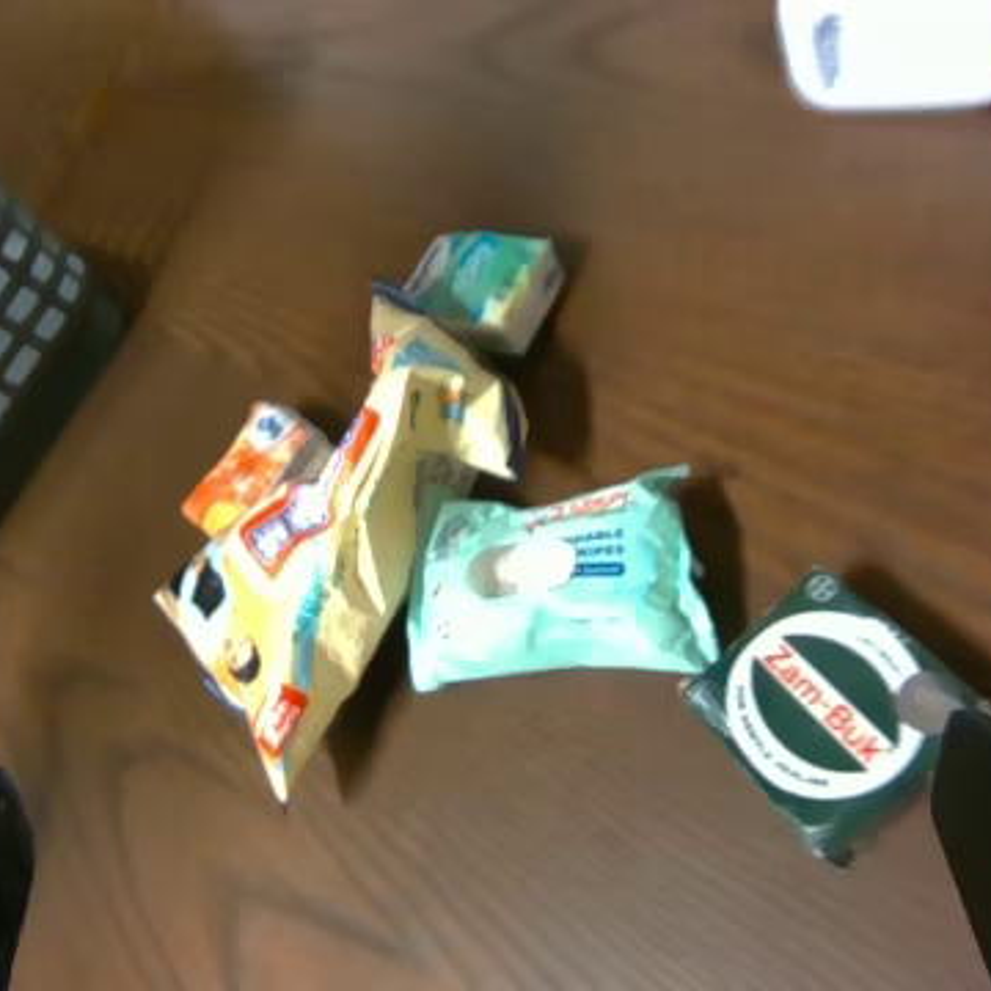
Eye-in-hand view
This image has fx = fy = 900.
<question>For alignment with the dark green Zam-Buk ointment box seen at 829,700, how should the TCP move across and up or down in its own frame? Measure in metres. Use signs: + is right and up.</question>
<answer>(0.109, -0.092)</answer>
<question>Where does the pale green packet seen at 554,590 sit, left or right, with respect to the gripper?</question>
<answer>right</answer>
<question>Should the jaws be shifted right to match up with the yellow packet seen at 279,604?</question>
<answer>no</answer>
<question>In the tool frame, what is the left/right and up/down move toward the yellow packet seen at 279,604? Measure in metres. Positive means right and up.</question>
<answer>(-0.067, -0.109)</answer>
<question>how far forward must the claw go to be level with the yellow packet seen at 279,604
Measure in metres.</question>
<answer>0.219</answer>
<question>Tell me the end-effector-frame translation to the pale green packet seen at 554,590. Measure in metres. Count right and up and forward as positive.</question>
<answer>(0.034, -0.089, 0.197)</answer>
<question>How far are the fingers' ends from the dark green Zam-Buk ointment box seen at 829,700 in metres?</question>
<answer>0.199</answer>
